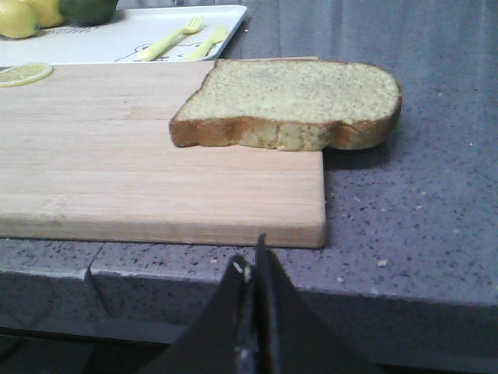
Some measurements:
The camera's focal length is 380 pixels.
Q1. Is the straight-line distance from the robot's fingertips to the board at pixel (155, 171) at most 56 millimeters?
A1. no

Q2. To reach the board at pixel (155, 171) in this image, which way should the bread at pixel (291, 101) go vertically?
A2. down

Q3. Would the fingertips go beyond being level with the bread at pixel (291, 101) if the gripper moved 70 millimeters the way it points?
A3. no

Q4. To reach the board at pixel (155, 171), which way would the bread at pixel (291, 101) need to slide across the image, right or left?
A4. left

